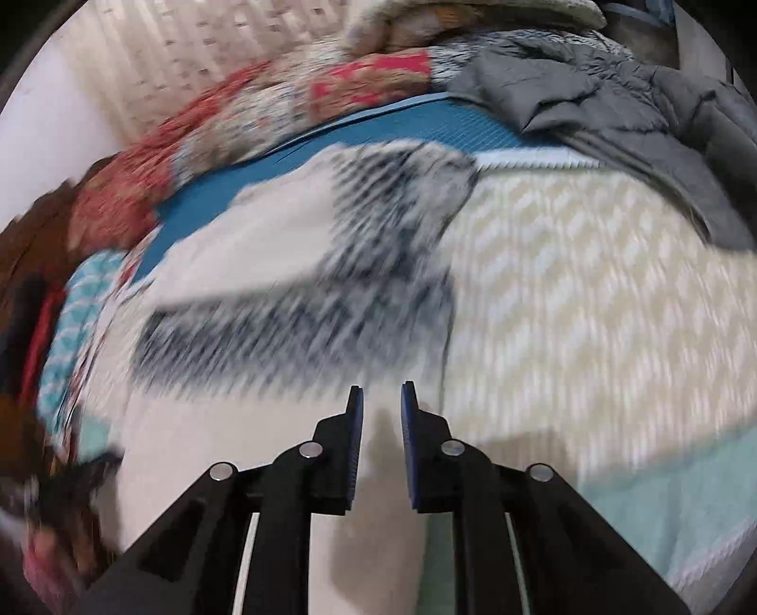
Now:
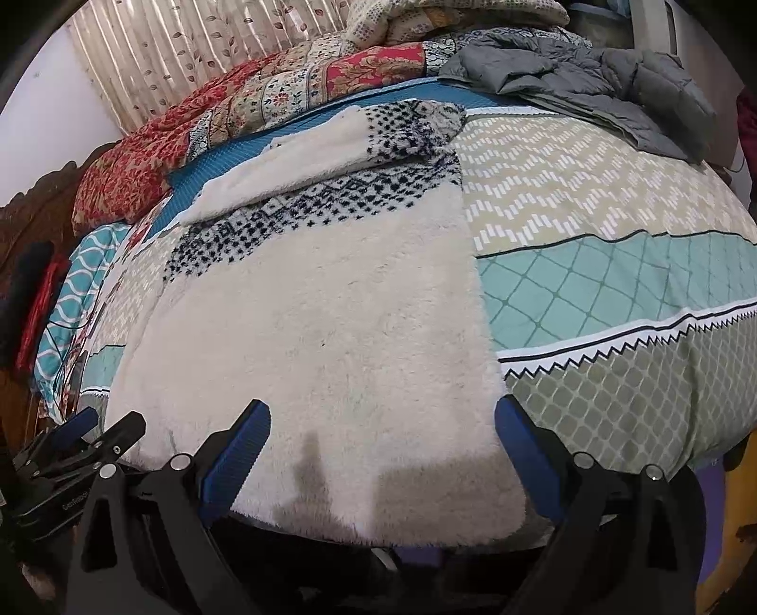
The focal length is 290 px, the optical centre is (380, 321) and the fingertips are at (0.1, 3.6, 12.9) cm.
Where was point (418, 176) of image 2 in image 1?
[387, 316]
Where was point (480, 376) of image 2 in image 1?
out of view
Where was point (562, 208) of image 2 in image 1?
[587, 413]
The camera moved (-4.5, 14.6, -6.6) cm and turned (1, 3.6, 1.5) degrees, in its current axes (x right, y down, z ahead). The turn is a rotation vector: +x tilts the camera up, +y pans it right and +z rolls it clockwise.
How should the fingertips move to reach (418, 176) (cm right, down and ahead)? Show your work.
Match in image 1: (387, 316)
Lens distortion: too large to triangulate
Depth ≈ 26.2 cm
Right of the camera ≈ 3.8 cm
Down from the camera ≈ -14.4 cm
Offset = (right, down, depth) - fingertips = (3.8, -14.4, 26.2) - (0.1, 3.6, 12.9) = (3.7, -18.0, 13.3) cm
Between the fingers? no
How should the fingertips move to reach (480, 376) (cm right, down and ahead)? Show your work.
Match in image 1: out of view, so can't triangulate
Depth ≈ 13.3 cm
Right of the camera ≈ 4.9 cm
Down from the camera ≈ 2.7 cm
Offset = (right, down, depth) - fingertips = (4.9, 2.7, 13.3) - (0.1, 3.6, 12.9) = (4.8, -0.9, 0.4) cm
Between the fingers? maybe
